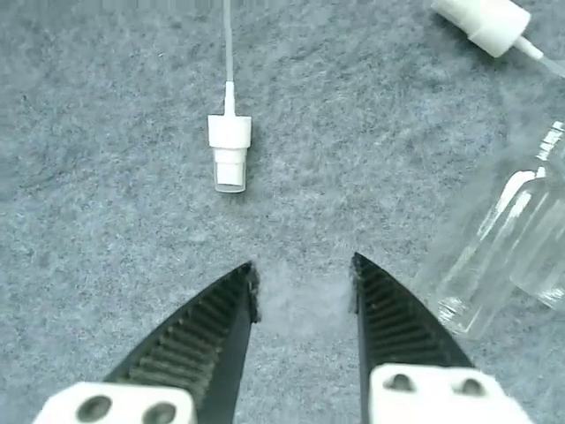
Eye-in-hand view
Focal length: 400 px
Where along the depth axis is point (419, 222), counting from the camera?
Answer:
~22.3 cm
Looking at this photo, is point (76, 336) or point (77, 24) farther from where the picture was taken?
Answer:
Point (76, 336)
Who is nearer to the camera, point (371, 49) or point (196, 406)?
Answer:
Point (196, 406)
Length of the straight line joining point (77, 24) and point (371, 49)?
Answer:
~16.5 cm
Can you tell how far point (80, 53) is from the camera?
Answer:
~22.9 cm
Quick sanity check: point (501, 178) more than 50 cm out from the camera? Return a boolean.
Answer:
False
